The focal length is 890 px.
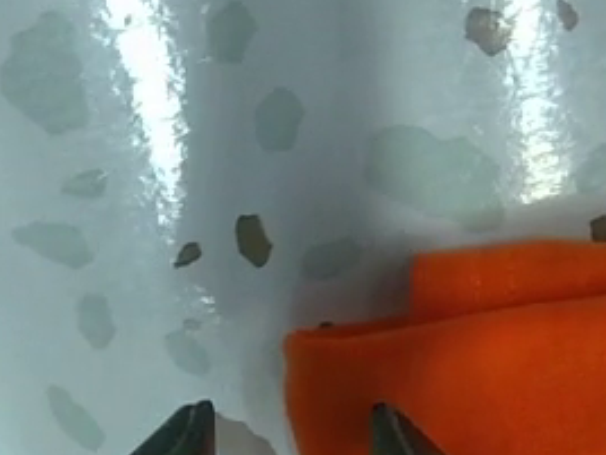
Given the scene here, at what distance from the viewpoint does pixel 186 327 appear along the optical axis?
170 mm

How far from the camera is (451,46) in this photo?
14.8 cm

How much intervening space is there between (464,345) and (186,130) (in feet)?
0.196

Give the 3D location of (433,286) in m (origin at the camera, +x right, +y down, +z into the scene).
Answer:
(0.022, 0.010, 0.153)

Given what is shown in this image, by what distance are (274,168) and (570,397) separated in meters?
0.064

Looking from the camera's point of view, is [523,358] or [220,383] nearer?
[523,358]

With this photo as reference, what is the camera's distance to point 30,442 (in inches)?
7.13

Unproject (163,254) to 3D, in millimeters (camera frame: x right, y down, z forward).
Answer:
(-26, 5, 164)

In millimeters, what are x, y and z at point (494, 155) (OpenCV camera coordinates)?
(33, -12, 155)

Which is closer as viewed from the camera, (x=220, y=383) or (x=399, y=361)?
(x=399, y=361)

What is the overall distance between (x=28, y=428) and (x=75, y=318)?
2.9 centimetres

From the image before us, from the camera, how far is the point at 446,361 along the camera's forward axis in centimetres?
14.9

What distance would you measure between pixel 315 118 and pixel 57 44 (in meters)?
0.044

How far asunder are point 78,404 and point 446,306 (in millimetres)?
78

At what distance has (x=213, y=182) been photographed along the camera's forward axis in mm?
158

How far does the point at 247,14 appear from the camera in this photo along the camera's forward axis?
0.483 ft

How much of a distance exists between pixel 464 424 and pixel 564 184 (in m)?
0.045

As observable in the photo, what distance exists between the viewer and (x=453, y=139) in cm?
15.4

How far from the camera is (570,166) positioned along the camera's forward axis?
6.14 inches

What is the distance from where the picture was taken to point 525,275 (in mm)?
151
